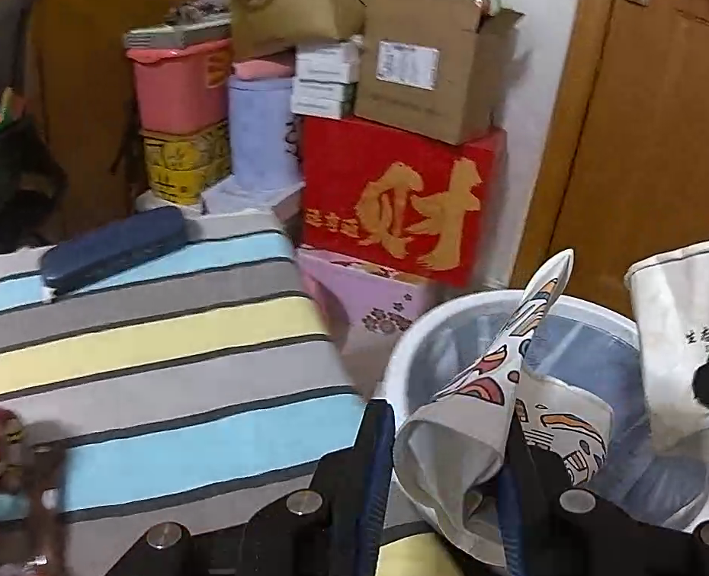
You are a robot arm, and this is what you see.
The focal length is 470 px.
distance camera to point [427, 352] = 318 millimetres.
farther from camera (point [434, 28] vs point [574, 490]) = Point [434, 28].
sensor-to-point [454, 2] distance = 647 millimetres.
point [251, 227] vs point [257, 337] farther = Point [251, 227].
